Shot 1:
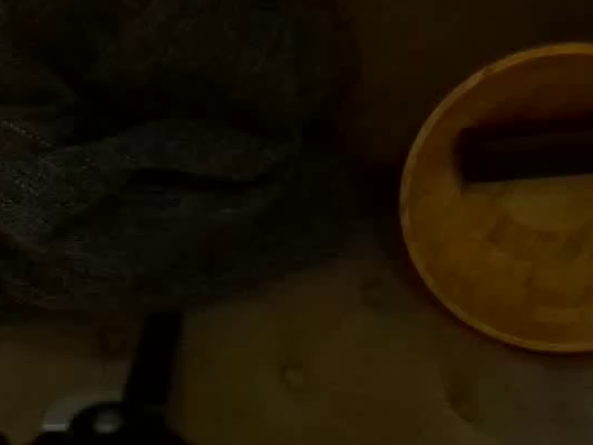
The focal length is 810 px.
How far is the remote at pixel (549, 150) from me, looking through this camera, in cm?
About 76.7 centimeters
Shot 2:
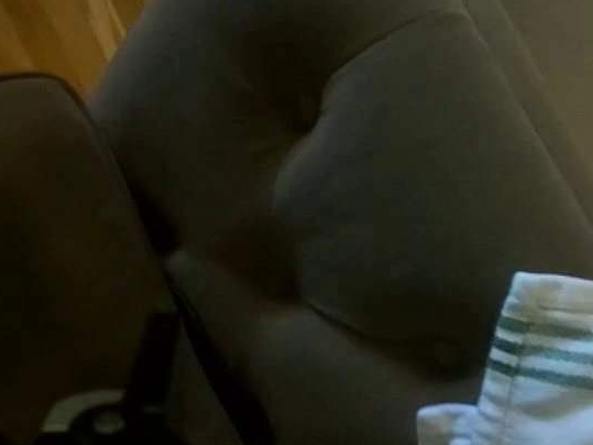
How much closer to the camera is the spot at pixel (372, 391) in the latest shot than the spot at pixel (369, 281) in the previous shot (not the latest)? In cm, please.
30.6 centimeters
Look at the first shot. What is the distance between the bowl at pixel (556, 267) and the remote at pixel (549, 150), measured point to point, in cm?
About 12.8 centimeters
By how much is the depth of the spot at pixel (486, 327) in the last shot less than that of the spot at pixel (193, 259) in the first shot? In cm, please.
22.5 centimeters
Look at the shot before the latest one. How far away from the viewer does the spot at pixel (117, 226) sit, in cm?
About 59.6 centimeters
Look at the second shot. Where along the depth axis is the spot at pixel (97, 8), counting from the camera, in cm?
About 128.3 centimeters
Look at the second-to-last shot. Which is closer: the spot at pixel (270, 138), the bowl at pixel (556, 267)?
The spot at pixel (270, 138)
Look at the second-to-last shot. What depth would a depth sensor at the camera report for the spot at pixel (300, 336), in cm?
About 73.0 centimeters
